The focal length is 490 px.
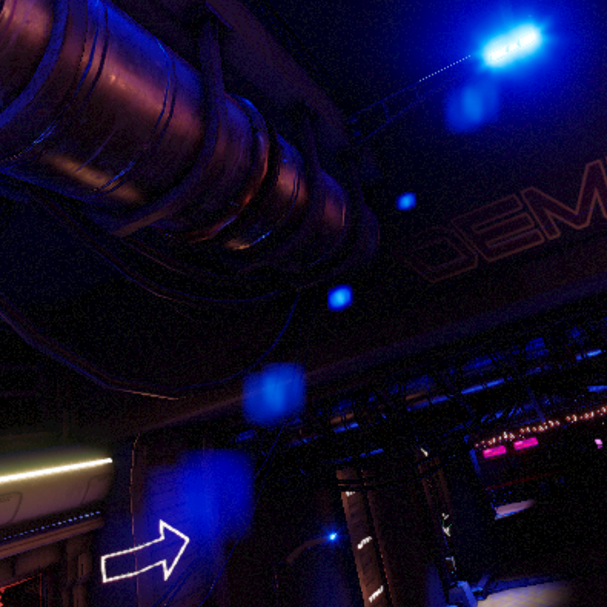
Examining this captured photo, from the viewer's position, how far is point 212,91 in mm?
4743

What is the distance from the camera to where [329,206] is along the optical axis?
7006 mm

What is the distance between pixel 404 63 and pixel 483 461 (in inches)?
2086

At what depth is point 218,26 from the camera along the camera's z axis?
199 inches

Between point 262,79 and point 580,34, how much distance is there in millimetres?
5965

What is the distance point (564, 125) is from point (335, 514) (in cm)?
1511

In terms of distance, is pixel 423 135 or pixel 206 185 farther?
pixel 423 135

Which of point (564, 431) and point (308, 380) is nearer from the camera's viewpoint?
point (308, 380)

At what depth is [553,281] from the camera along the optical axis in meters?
7.06

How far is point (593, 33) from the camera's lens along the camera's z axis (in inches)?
293

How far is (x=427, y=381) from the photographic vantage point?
11932 millimetres

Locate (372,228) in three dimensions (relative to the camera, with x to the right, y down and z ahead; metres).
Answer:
(1.24, -1.34, 8.36)

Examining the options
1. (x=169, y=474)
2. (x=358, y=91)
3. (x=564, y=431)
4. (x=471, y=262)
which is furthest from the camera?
(x=564, y=431)

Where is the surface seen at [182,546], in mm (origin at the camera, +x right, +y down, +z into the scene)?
(-2521, 5253, 12247)

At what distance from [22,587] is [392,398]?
25.9 feet

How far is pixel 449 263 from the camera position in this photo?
8087mm

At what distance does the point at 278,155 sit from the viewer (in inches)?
224

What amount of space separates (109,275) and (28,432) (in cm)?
347

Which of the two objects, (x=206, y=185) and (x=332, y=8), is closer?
(x=206, y=185)

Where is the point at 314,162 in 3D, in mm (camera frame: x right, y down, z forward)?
(176, -1912, 6419)

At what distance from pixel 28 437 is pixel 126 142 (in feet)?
29.8

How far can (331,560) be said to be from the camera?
1722 centimetres

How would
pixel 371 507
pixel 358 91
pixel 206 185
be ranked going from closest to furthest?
pixel 206 185
pixel 358 91
pixel 371 507
